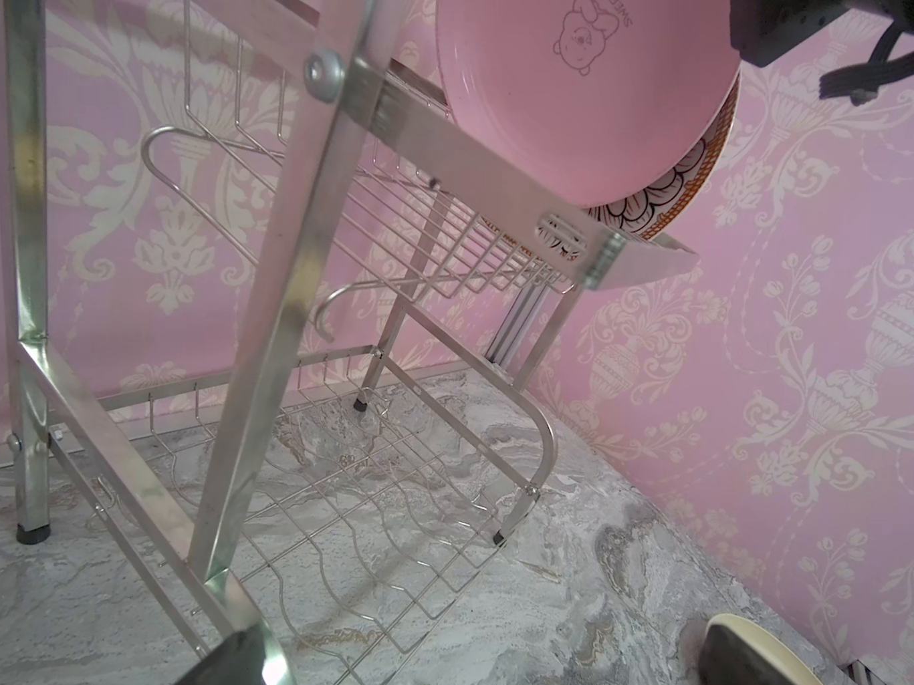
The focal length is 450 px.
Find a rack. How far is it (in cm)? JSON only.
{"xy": [350, 524], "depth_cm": 41.8}
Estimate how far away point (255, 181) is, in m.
0.37
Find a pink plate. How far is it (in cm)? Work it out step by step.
Location: (590, 87)
Edge pixels: (448, 103), (723, 103)
Size in the image = 723 - 448 = 275 px
Physical size: about 18.6 cm
Depth = focal length * physical size / size in the image = 450 * 18.6 / 275 = 30.4 cm
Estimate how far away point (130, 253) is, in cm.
33.3
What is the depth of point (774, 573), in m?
0.71
